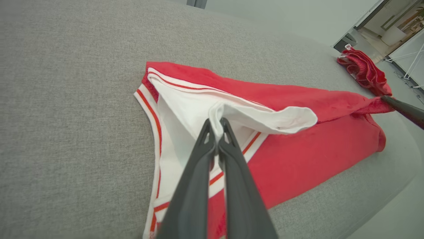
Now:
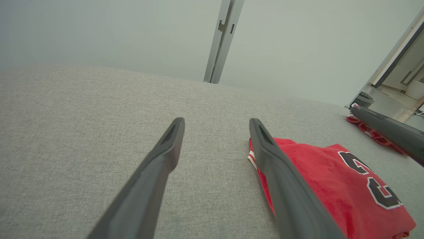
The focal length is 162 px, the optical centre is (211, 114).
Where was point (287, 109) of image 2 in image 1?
[285, 46]
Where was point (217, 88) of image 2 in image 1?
[210, 15]
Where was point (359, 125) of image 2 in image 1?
[347, 67]
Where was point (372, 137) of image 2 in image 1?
[356, 80]
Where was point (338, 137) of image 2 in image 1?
[329, 78]
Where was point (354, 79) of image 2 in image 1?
[346, 18]
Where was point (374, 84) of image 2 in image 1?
[356, 26]
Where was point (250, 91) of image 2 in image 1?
[246, 21]
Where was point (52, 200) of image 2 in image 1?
[40, 154]
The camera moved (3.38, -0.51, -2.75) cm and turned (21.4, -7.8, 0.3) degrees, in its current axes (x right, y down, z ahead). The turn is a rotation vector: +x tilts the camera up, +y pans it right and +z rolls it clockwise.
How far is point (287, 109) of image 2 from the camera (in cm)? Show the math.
Match in image 1: (285, 46)
Lens distortion: small
Without the rotation = (285, 46) rotated by (-21.4, 7.8, -0.3) degrees = (306, 107)
Parallax in x = 306 − 287 = 19 px
Pixels from centre = 306 − 211 = 95 px
Depth = (focal length × move right − pixels from centre × move ahead) ÷ parallax = (162 × 3.38 − 95 × (-2.75)) ÷ 19 = (547.56 − (-261.25)) ÷ 19 = 808.81 ÷ 19 = 42.6 cm
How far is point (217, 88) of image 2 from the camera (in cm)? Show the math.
Match in image 1: (210, 15)
Lens distortion: small
Without the rotation = (210, 15) rotated by (-21.4, 7.8, -0.3) degrees = (231, 85)
Parallax in x = 231 − 217 = 14 px
Pixels from centre = 231 − 211 = 20 px
Depth = (focal length × move right − pixels from centre × move ahead) ÷ parallax = (162 × 3.38 − 20 × (-2.75)) ÷ 14 = (547.56 − (-55)) ÷ 14 = 602.56 ÷ 14 = 43.0 cm
